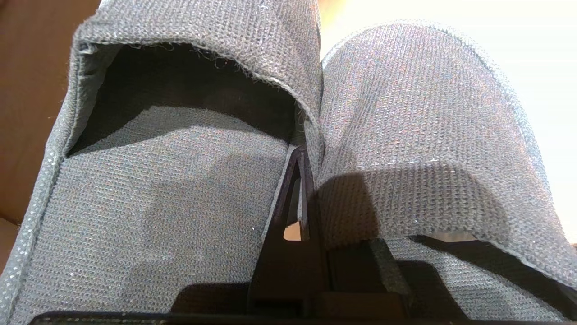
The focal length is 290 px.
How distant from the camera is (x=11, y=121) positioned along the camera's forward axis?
58.8cm

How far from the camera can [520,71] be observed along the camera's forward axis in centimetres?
57.2

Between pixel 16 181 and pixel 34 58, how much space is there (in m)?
0.253

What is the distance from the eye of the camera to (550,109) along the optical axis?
0.574m

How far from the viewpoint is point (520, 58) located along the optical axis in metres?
0.570

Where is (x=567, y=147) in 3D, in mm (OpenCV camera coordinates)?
(554, -35, 575)

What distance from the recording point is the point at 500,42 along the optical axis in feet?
1.868

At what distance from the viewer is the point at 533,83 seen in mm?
575

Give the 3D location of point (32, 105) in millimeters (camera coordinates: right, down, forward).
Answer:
(-524, -123, 589)

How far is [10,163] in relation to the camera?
58.7 centimetres

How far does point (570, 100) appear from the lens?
22.56 inches

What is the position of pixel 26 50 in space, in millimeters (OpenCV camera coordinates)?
(-534, -233, 587)

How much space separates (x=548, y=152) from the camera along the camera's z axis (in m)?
0.580

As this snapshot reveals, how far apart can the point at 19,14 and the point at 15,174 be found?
32.1cm
